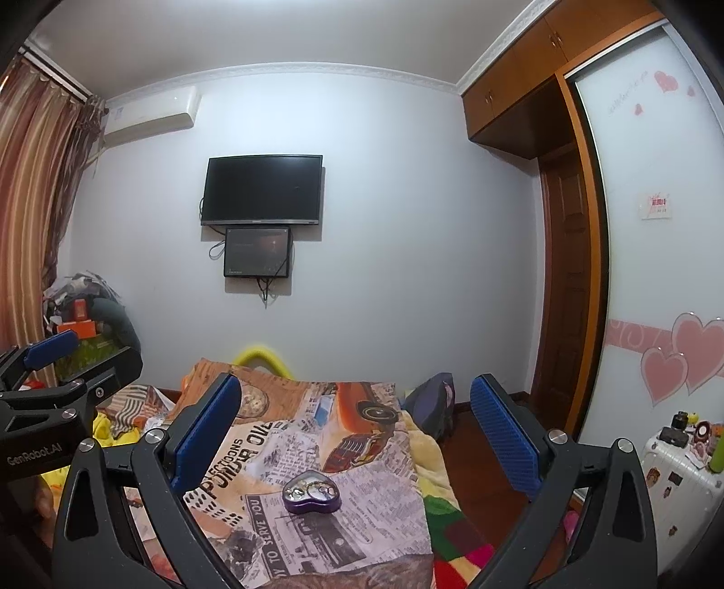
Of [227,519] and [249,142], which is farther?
[249,142]

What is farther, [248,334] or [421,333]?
[421,333]

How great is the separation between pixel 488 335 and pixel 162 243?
7.605ft

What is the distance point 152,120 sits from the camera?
4.091 ft

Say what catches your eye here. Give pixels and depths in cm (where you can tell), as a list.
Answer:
- dark bag (430, 399): 154.5 cm
- white suitcase (674, 476)

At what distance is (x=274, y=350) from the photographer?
5.358 feet

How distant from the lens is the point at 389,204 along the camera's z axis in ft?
5.462

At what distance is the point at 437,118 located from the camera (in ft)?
5.455

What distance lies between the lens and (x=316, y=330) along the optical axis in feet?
5.444

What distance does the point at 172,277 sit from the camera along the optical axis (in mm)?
1502

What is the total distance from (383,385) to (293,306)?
819 millimetres

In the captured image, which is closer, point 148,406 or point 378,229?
point 148,406

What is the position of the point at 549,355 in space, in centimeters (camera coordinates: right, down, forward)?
(149.0, 42.2, 171.7)

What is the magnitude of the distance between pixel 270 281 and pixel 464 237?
4.217 ft

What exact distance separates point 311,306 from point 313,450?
1.146m

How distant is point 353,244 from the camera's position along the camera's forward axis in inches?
65.05

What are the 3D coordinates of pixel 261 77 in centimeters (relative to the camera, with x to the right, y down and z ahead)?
(-66.0, -160.5, 146.1)

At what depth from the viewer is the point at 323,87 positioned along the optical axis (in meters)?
1.537
